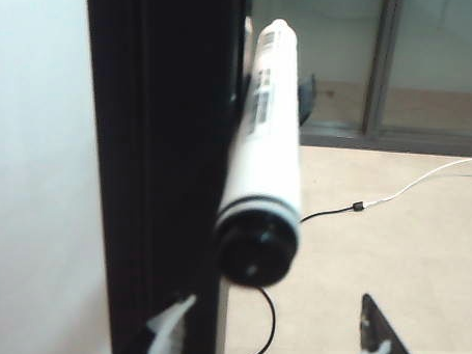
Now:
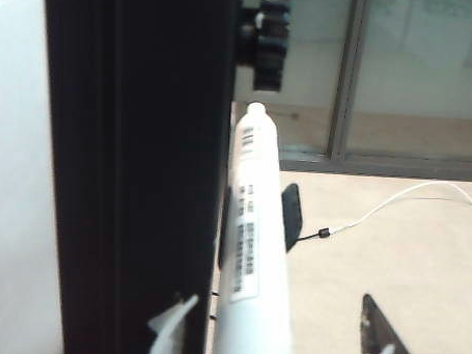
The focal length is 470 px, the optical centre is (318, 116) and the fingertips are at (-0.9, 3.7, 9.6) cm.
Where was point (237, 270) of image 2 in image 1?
[251, 121]
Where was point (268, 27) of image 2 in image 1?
out of view
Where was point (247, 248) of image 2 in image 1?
[261, 107]
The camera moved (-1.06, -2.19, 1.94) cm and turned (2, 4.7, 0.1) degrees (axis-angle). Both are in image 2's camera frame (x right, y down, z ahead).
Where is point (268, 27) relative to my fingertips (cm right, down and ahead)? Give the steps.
Match in image 1: out of view, so can't triangulate
Depth by eye: about 9.6 cm
Right of the camera = (x - centre x) * depth / focal length = (268 - 318) * 9.6 / 470 = -1.0 cm
Down from the camera = (y - centre y) * depth / focal length = (27 - 116) * 9.6 / 470 = -1.8 cm
From the fingertips = (right, down, depth) - fingertips = (-1.0, -1.8, 9.6) - (-0.9, 3.7, 9.6) = (-0.1, -5.5, 0.0) cm
Is that point where the fingertips would close? no
